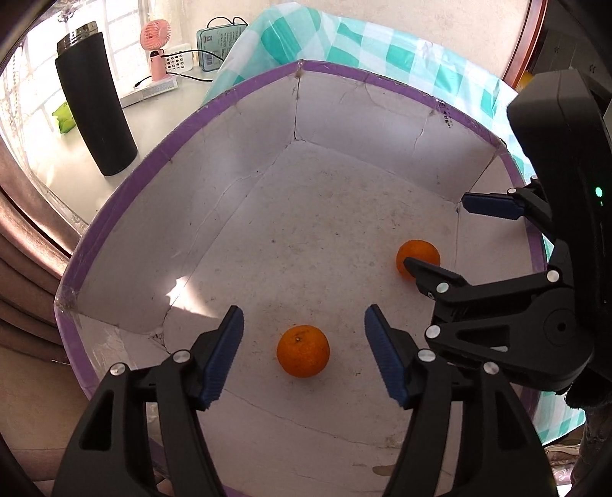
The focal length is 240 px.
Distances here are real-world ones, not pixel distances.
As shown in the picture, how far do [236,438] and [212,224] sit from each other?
189 millimetres

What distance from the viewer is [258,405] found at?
0.499 ft

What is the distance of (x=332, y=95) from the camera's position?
0.741ft

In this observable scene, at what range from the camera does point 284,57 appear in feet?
0.666

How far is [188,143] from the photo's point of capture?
0.451 feet

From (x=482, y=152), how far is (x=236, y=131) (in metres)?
0.258

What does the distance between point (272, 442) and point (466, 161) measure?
34.0cm

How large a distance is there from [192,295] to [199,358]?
12.9 cm

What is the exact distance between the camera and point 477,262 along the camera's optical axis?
0.609ft

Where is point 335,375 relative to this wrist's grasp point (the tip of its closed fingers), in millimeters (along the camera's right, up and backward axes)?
(24, -64, -38)

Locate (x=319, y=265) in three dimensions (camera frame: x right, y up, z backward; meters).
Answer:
(0.013, -0.013, -0.214)

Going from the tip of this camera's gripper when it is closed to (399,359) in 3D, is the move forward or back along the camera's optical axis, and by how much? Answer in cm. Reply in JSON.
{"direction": "back", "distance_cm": 5.8}

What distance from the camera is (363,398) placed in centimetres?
16.0

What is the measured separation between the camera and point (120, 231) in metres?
0.106

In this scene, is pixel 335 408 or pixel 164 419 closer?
pixel 164 419

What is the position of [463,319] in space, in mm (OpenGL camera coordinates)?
(78, -33, -94)

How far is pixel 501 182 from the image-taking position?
0.551 ft

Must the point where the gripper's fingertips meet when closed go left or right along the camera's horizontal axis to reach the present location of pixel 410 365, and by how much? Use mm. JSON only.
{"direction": "right", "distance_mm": 37}

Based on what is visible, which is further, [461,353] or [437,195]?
[437,195]

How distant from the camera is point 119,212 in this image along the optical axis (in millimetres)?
102

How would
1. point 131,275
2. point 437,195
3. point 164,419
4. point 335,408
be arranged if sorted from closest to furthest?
point 164,419
point 131,275
point 335,408
point 437,195

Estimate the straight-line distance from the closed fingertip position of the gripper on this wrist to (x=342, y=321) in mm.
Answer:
72

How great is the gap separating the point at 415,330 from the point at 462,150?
0.204m

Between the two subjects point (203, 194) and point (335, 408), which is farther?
point (203, 194)

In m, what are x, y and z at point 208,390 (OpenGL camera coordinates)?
(-0.033, -0.047, -0.065)

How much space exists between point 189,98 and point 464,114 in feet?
1.469

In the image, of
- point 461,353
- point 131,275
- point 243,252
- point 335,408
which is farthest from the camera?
point 243,252
